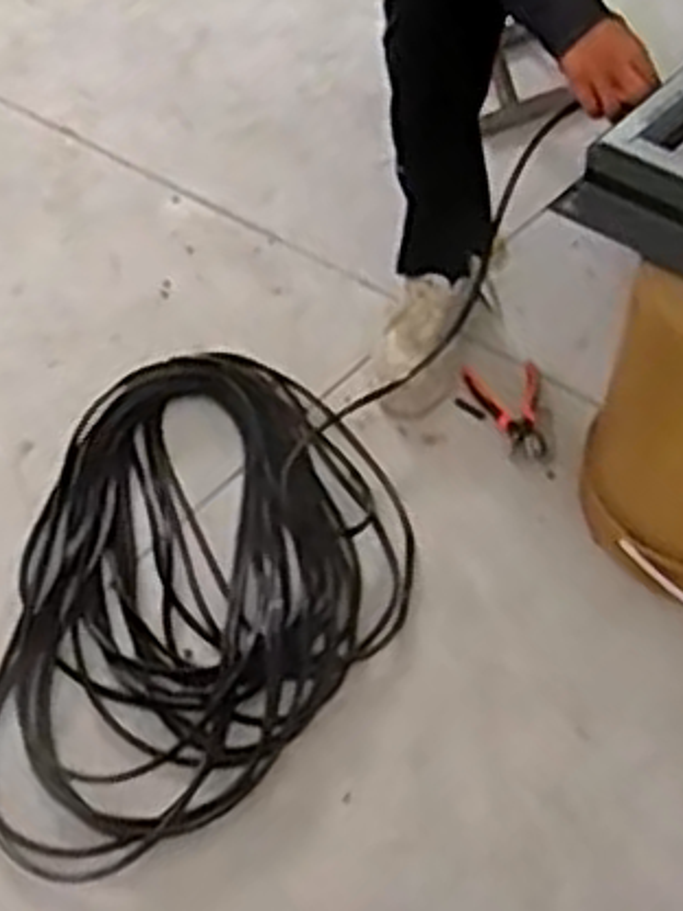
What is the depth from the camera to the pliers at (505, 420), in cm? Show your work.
Opposite edges: (531, 362), (531, 459)
Physical size across the view ≈ 12.2 cm
Size in the image = 459 - 362 = 97 px
Focal length ≈ 1290 px
Distance = focal length * physical size / size in the image = 1290 * 12.2 / 97 = 162.2 cm
